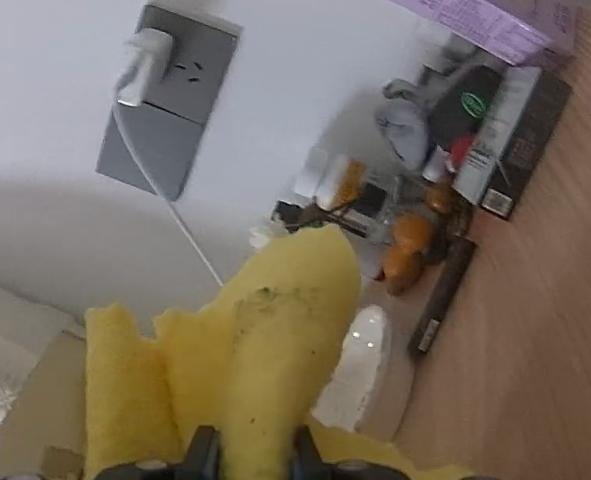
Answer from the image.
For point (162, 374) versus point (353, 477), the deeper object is point (162, 374).
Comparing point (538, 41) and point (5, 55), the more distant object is point (5, 55).
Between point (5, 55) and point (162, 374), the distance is 48.0 centimeters.
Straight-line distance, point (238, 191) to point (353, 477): 45.6 centimeters.
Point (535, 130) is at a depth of 30.0 centimeters.
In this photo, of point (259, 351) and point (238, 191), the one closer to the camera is point (259, 351).
